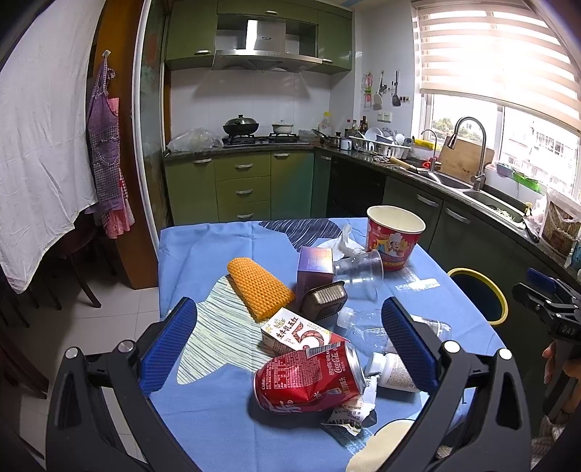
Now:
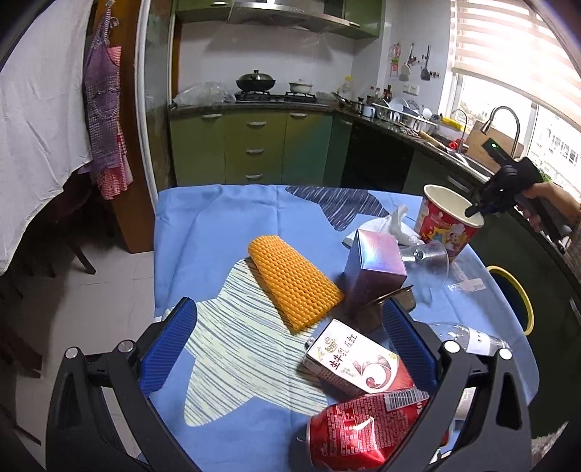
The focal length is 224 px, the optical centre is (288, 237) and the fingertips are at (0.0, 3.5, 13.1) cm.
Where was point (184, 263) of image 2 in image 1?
[181, 280]
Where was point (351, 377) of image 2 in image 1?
[291, 344]
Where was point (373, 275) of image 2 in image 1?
[307, 275]
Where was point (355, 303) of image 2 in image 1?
[301, 298]
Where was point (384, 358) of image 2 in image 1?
[319, 332]
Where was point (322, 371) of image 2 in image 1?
[275, 345]
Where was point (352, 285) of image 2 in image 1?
[297, 285]
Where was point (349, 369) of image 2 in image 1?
[290, 339]
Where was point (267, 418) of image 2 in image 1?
[235, 378]
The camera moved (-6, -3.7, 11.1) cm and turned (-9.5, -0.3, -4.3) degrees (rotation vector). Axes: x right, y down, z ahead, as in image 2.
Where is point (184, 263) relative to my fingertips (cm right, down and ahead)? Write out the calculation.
Match in image 1: (181, 280)
Lens distortion: too large to triangulate
Depth ≈ 30.3 cm
Right of the camera ≈ -15.3 cm
Down from the camera ≈ 3.7 cm
Offset = (right, down, depth) - fingertips = (-15.3, 3.7, 30.3) - (0.0, 3.5, 13.1) = (-15.3, 0.2, 17.2) cm
Between the fingers? no
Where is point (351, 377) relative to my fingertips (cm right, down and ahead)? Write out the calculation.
Match in image 1: (291, 344)
Lens distortion: too large to triangulate
Depth ≈ 16.8 cm
Right of the camera ≈ 5.7 cm
Down from the camera ≈ 12.7 cm
Offset = (right, down, depth) - fingertips = (5.7, 12.7, 16.8) - (0.0, 3.5, 13.1) = (5.7, 9.2, 3.7) cm
Between the fingers? no
